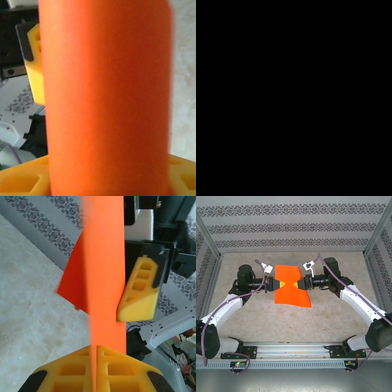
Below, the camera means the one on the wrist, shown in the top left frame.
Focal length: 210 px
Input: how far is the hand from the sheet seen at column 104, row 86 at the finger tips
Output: 2.2 in
